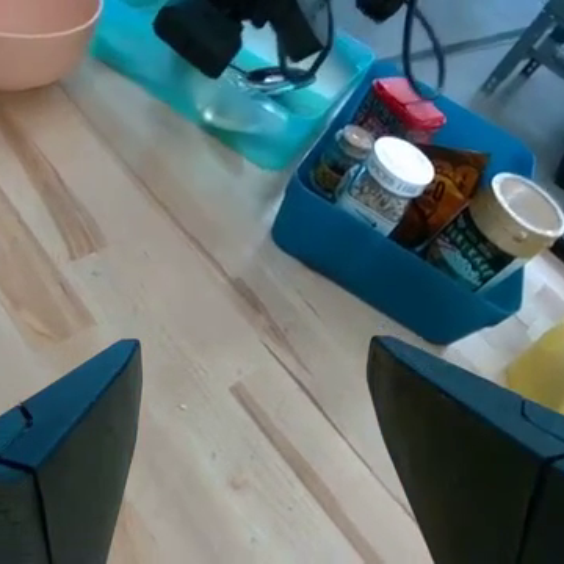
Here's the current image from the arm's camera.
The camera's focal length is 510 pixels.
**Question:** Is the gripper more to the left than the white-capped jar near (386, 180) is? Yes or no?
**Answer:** Yes

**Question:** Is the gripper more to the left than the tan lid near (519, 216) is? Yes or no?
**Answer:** Yes

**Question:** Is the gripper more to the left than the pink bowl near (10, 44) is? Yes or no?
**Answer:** No

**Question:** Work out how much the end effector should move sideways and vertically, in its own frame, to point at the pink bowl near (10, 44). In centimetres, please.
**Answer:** Left: 16.0 cm; up: 8.5 cm

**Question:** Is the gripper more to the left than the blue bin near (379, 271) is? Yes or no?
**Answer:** Yes

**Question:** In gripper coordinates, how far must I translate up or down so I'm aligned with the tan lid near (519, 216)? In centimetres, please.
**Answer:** Down: 2.7 cm

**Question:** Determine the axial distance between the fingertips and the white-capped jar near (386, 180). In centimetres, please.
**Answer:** 23.6 cm

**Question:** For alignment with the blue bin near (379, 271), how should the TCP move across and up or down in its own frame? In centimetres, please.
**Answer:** Right: 10.6 cm; down: 7.1 cm

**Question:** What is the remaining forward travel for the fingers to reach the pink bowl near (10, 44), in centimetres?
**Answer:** 29.7 cm

